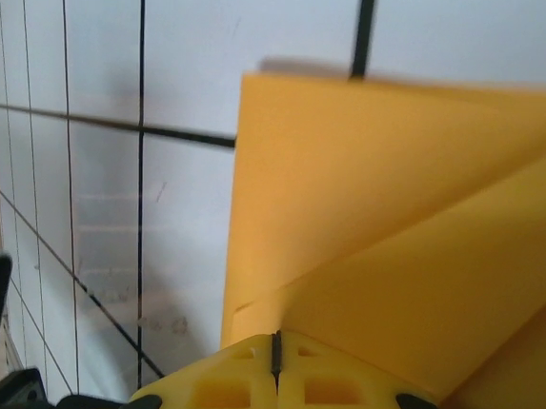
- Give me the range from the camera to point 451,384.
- 0.064m
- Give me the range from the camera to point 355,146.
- 0.073m
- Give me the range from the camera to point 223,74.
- 0.108m
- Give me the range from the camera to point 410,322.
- 0.068m
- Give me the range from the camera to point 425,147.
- 0.064m
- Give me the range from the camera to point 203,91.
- 0.116m
